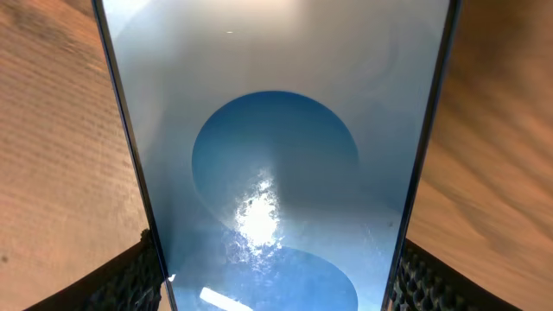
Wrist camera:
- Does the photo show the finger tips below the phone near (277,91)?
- yes
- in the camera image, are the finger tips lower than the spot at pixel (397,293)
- no
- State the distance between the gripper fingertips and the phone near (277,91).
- around 5.7 centimetres
